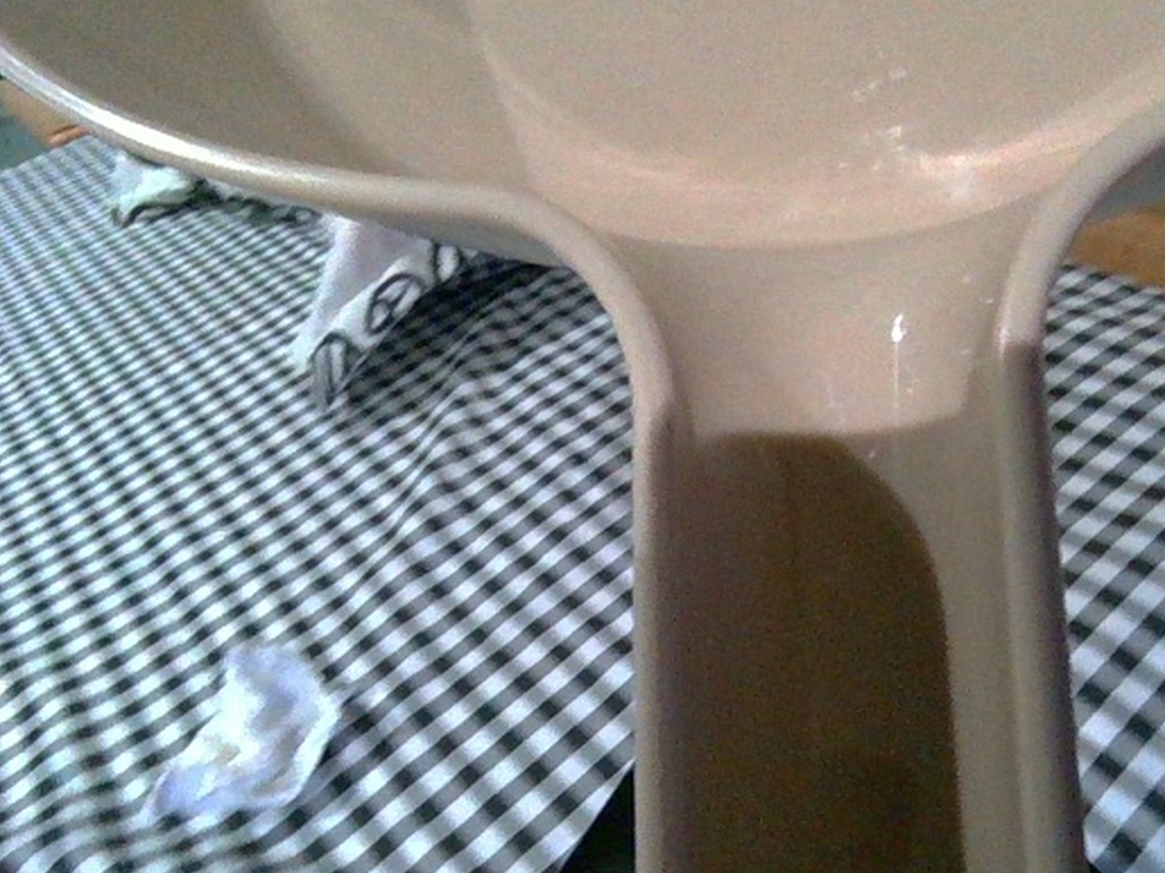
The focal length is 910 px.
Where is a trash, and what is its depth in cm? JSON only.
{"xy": [243, 733], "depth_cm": 41.5}
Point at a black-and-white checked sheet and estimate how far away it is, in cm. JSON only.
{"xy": [453, 543], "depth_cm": 48.7}
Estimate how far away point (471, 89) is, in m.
0.158
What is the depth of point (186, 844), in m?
0.392
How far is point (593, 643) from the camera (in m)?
0.426
